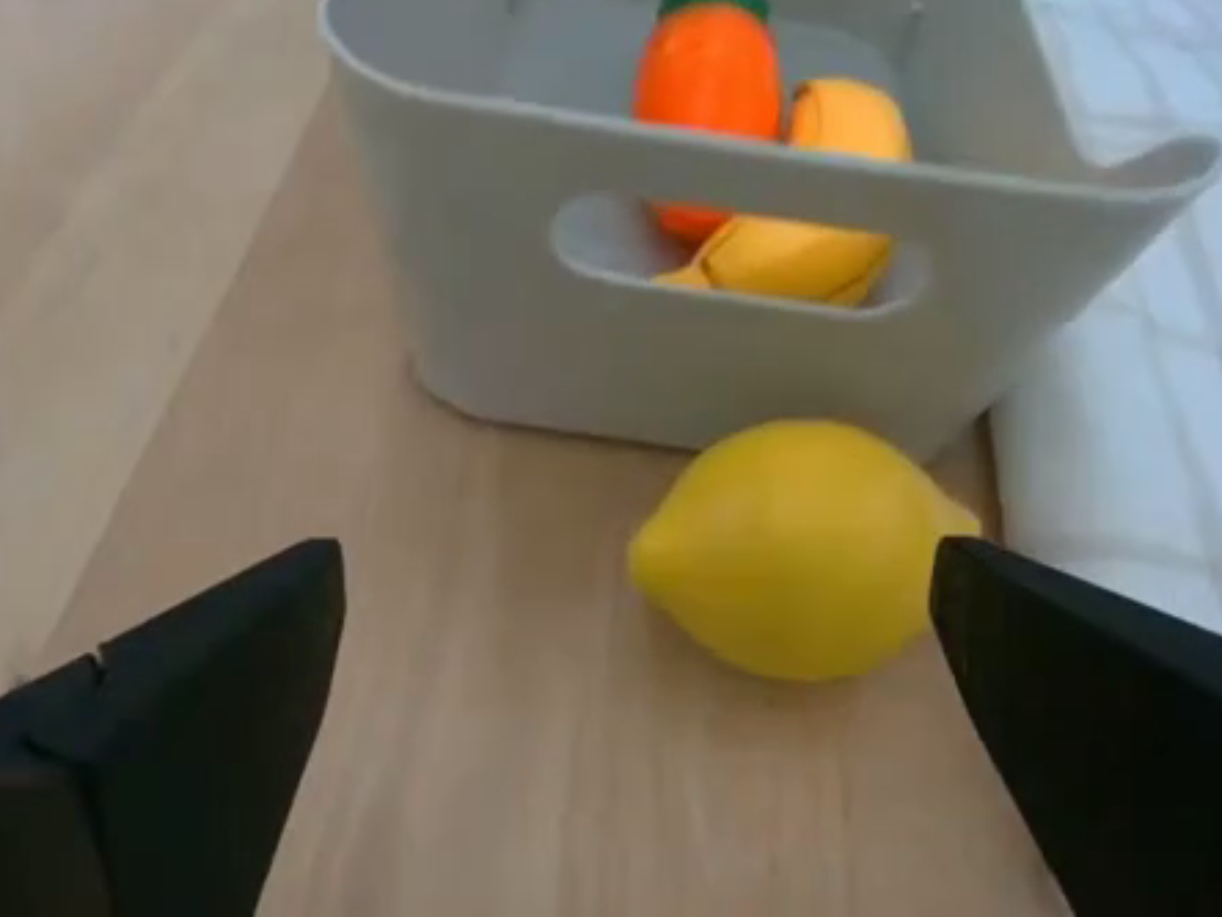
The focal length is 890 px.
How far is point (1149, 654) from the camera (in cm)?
7.4
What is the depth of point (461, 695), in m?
0.153
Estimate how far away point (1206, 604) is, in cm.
15.7
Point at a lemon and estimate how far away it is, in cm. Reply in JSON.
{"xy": [799, 521], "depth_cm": 13.1}
